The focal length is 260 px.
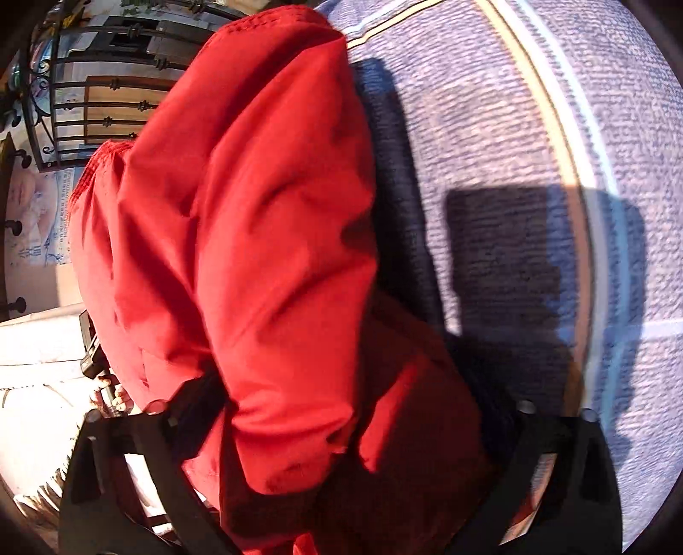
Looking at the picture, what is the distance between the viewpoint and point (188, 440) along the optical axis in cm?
6.1

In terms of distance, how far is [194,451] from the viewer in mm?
63

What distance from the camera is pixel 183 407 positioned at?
0.067 meters
